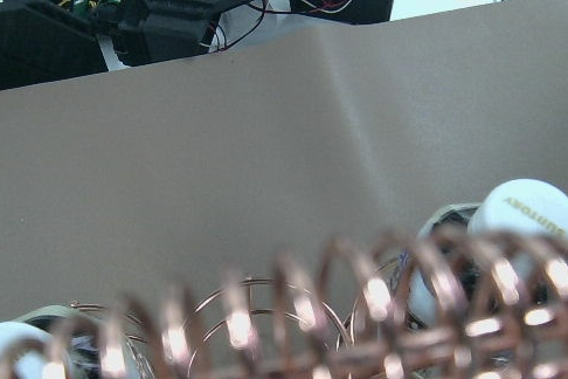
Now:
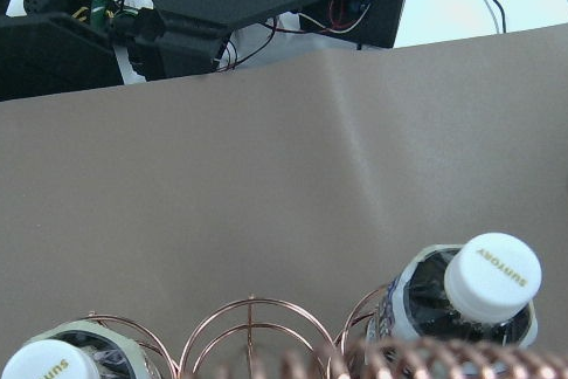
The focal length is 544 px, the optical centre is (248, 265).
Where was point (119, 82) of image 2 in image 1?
[104, 70]
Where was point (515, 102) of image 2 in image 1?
[521, 70]
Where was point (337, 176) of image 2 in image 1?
[336, 155]
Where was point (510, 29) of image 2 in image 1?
out of view
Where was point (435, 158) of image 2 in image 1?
[439, 132]
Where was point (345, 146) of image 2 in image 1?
[343, 124]
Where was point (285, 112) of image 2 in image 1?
[279, 92]
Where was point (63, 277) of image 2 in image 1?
[50, 274]
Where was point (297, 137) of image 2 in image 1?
[292, 117]
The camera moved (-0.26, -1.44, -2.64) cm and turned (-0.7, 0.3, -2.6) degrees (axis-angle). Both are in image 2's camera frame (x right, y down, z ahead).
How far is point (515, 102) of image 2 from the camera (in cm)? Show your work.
In image 1: (521, 70)
Lens distortion: small
With the camera's turn undone = (521, 70) rotated by (0.7, -0.3, 2.6) degrees = (527, 76)
Shift in y = 76 − 102 = -26 px
Pixels from centre = 76 − 265 = -189 px
Depth = (focal length × move down − pixels from centre × move ahead) ÷ shift = (544 × (-1.44) − (-189) × (-2.64)) ÷ (-26) = (-783.36 − 498.96) ÷ (-26) = -1282.32 ÷ (-26) = 49.3 cm
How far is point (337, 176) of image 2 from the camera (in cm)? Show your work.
In image 1: (336, 155)
Lens distortion: small
With the camera's turn undone = (336, 155) rotated by (0.7, -0.3, 2.6) degrees = (338, 152)
Shift in y = 152 − 176 = -24 px
Pixels from centre = 152 − 265 = -113 px
Depth = (focal length × move down − pixels from centre × move ahead) ÷ shift = (544 × (-1.44) − (-113) × (-2.64)) ÷ (-24) = (-783.36 − 298.32) ÷ (-24) = -1081.68 ÷ (-24) = 45.1 cm
